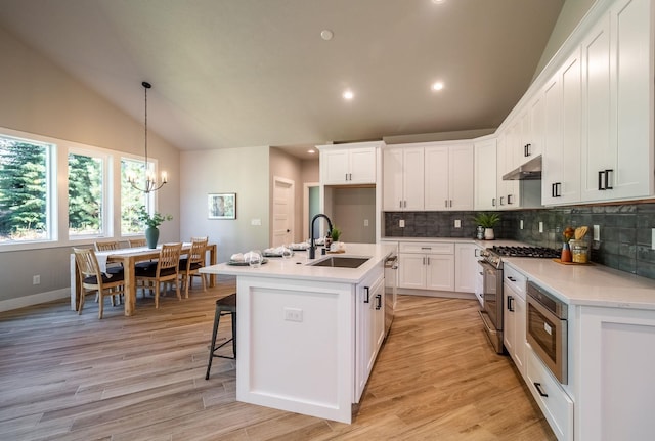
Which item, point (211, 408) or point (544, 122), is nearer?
point (211, 408)

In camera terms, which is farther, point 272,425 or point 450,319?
point 450,319

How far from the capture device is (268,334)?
6.88 feet

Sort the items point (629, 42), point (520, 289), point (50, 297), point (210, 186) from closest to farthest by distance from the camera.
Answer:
point (629, 42)
point (520, 289)
point (50, 297)
point (210, 186)

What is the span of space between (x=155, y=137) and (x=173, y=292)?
333cm

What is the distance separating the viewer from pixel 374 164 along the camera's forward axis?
17.2ft

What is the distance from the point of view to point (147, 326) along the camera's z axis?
3.63m

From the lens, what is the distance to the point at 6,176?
14.3ft

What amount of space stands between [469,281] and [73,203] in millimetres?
6453

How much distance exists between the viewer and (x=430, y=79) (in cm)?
438

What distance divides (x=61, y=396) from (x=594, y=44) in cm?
414

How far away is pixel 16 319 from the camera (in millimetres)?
3869

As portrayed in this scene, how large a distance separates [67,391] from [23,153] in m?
3.97

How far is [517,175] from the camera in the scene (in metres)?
3.36

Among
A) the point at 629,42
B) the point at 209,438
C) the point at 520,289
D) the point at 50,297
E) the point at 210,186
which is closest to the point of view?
the point at 629,42

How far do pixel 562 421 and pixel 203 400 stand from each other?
7.14 feet

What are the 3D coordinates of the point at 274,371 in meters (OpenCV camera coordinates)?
(-0.35, 1.01, 2.10)

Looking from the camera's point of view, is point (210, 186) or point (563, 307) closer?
point (563, 307)

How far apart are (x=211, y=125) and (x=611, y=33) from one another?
5807mm

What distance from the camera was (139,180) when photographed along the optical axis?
632 centimetres

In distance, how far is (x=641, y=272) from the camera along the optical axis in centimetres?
195

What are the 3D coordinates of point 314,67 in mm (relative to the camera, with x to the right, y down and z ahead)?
(-178, -2133, 4371)

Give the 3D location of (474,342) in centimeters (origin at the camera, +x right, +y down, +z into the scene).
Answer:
(149, 123, 319)
